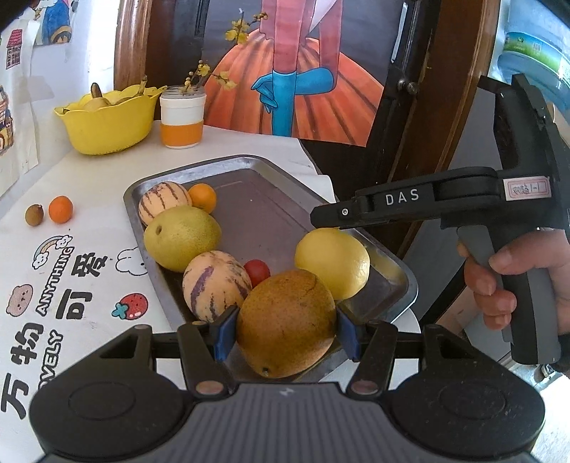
Find the distance between the brown-speckled mango at 287,322 and the red tomato at 257,271.

Roughly 0.091 meters

quick check: the metal tray at 271,167 or the brown-speckled mango at 287,322 closer to cam?

The brown-speckled mango

distance from camera to the red tomato at 257,271?

Roughly 0.202 meters

What is the distance between the lemon at 333,264 and the metal tray at 271,167, measured point to point?

Roughly 0.209 meters

The lemon at 333,264 is how far from the camera?

Roughly 0.185 meters

For the log: distance between the spot at 352,251 and the spot at 96,75?

Roughly 0.631 meters

Depth of the spot at 328,256 from the viewer?

Roughly 0.186 meters

Depth of the spot at 235,161 from the viewer?

Roughly 0.359 meters

